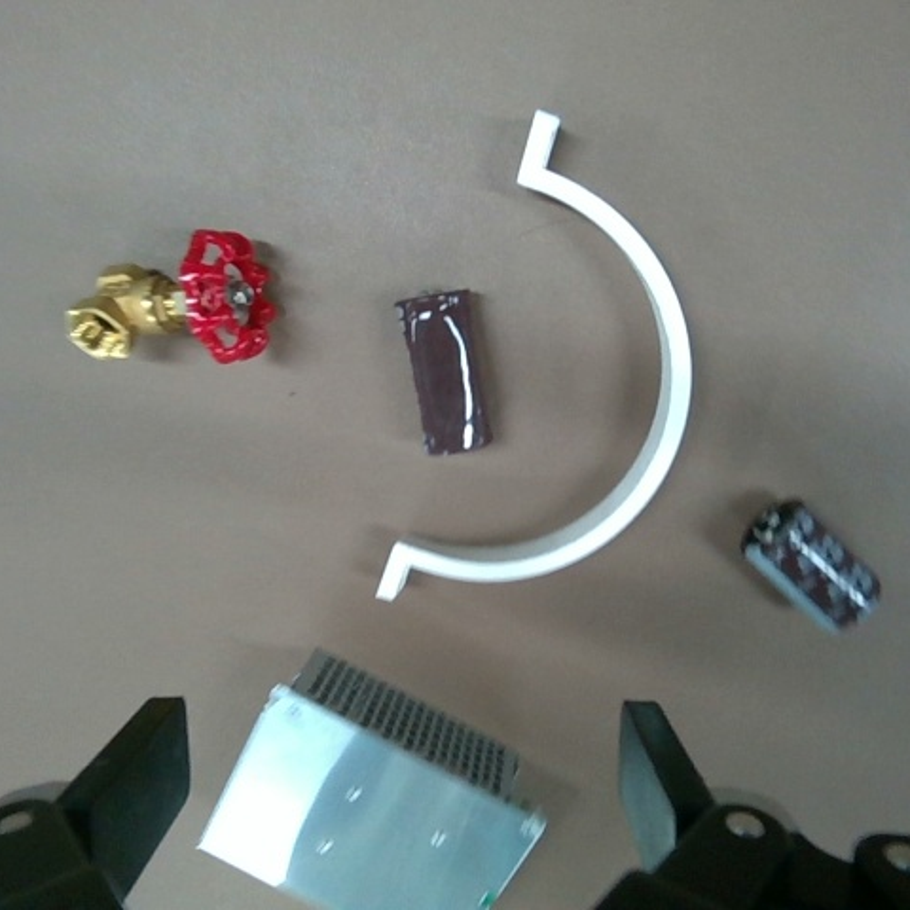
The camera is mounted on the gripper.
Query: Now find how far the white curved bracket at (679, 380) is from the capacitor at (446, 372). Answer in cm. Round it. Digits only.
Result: 9
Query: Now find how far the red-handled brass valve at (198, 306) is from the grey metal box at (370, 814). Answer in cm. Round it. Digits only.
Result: 22
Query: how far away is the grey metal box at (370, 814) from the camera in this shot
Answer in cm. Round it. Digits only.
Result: 32
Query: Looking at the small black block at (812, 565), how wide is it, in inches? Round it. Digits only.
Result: 1
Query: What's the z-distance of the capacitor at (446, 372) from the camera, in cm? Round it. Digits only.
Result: 29
